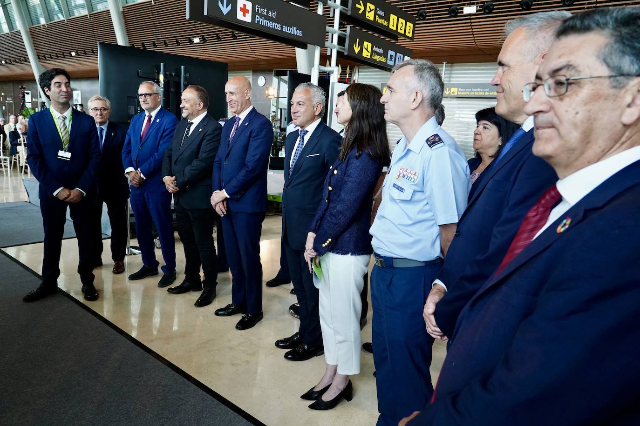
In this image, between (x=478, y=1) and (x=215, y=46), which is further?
(x=215, y=46)

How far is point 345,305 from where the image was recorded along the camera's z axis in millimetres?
2150

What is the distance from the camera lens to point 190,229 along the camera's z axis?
381 cm

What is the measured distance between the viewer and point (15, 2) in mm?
14141

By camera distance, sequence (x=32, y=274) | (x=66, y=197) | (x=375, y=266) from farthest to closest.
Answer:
(x=32, y=274) → (x=66, y=197) → (x=375, y=266)

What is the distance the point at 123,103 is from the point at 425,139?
5043mm

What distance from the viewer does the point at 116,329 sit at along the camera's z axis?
118 inches

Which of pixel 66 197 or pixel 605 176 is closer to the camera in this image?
pixel 605 176

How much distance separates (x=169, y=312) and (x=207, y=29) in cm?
968

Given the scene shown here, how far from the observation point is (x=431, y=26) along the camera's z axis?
8484mm

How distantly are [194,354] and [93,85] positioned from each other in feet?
56.6

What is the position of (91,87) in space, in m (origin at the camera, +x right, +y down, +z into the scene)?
(-9.18, -5.06, 16.69)

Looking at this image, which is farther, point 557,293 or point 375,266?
point 375,266

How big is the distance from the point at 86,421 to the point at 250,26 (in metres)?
2.93

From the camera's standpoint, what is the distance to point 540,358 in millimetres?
639

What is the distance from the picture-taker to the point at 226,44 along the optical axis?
37.6 feet

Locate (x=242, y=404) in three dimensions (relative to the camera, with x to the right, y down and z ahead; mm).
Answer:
(-417, 1036, 2240)

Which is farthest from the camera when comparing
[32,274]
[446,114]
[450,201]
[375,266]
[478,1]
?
[446,114]

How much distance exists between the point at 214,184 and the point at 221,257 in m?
1.35

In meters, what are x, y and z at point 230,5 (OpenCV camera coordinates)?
(-0.68, -1.58, 3.15)

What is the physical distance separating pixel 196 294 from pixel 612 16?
3.68 metres

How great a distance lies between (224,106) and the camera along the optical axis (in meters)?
7.20

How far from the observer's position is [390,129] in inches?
465
